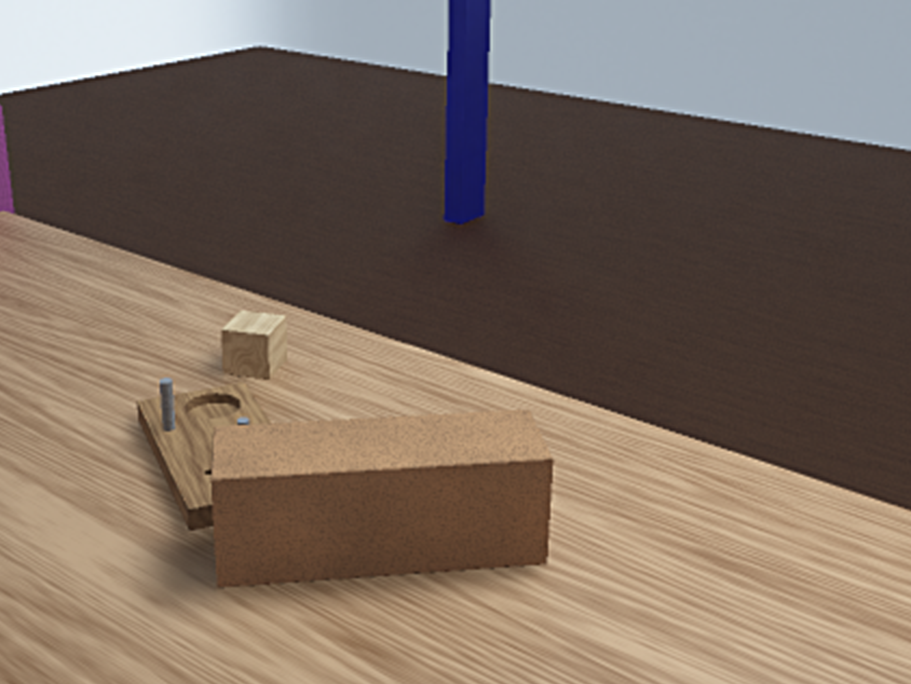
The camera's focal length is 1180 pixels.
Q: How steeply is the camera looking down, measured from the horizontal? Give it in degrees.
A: ~24 deg.
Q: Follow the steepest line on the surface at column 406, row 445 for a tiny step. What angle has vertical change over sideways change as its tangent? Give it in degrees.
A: ~0 deg.
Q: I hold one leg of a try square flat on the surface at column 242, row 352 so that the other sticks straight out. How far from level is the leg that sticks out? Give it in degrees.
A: ~0 deg.
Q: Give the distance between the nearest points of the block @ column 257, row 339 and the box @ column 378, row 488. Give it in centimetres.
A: ~20 cm.
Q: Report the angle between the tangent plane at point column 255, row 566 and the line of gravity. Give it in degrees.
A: ~0 deg.
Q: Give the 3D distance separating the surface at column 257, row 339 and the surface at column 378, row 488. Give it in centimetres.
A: ~27 cm.
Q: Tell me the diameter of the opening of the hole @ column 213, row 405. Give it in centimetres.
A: ~4 cm.
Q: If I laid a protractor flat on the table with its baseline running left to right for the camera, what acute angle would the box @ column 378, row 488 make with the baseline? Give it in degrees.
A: ~10 deg.
